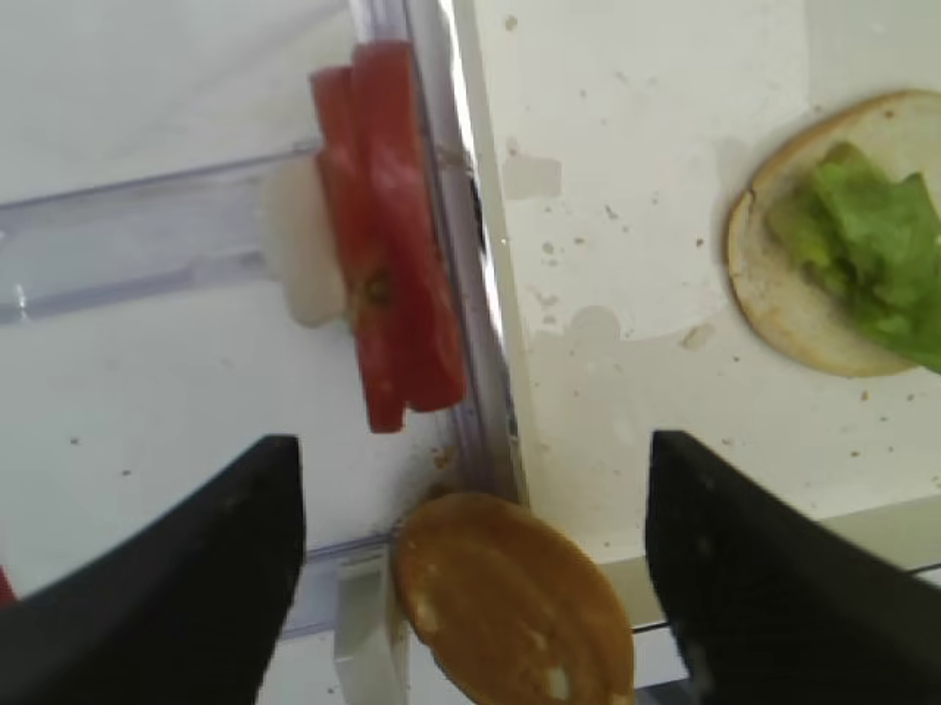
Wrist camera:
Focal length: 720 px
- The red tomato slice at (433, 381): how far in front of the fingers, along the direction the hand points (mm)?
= 51
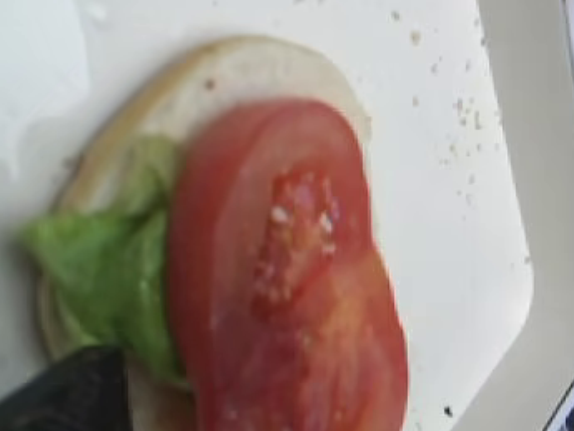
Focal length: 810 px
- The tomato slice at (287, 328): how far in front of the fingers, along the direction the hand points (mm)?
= 35
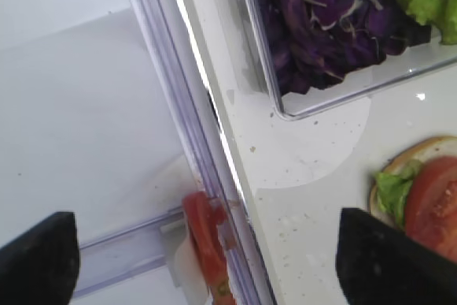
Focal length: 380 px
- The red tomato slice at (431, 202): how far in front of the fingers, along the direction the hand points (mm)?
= 108
